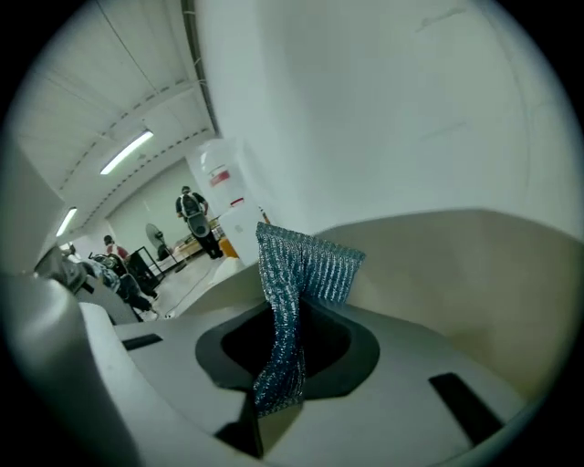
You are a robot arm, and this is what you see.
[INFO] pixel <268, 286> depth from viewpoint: 3.7 in
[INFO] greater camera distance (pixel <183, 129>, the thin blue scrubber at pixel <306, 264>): pixel <183, 129>
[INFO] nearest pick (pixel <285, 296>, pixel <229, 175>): pixel <285, 296>
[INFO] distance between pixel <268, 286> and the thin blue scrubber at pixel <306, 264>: 1.3 in
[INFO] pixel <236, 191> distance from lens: 37.5 in
